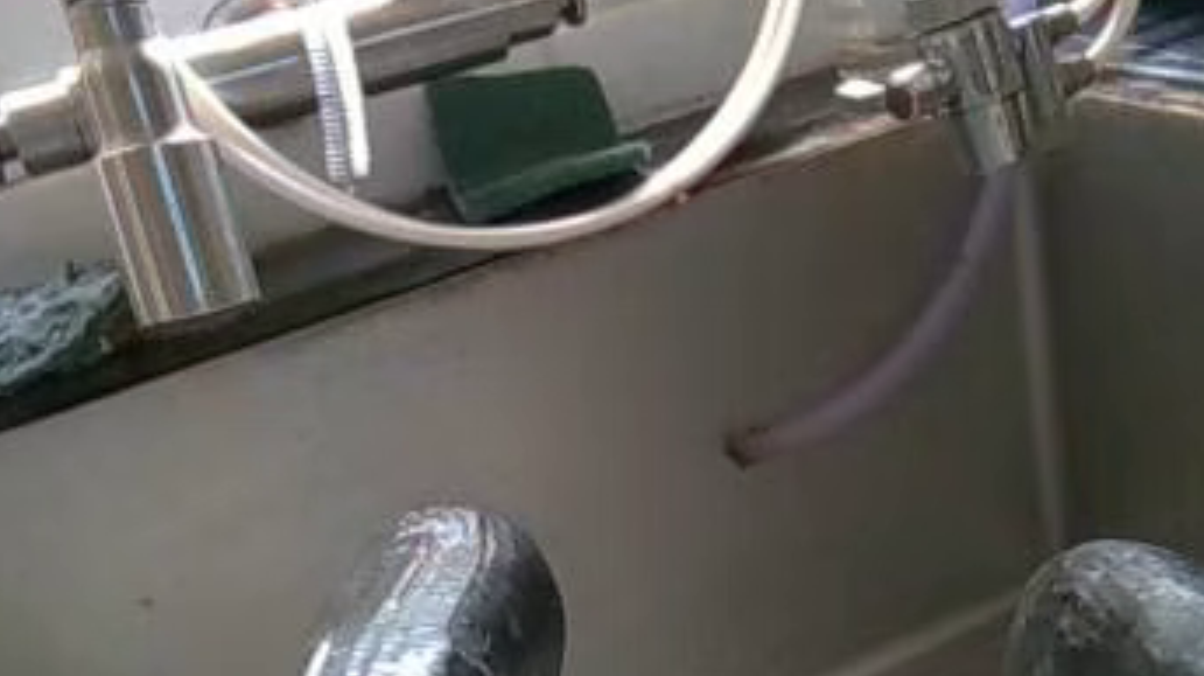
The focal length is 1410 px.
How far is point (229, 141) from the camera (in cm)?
40.9
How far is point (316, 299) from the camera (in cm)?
44.3
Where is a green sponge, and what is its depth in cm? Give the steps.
Pixel: (530, 134)
Edges: (444, 156), (614, 116)
Apparent span = √((614 - 444)² + (156 - 116)²) = 175 px
True span ≈ 6.2 cm
Distance from the camera = focal length · true span / apparent span = 1410 · 6.2 / 175 = 50.0 cm
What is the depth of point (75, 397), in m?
0.414
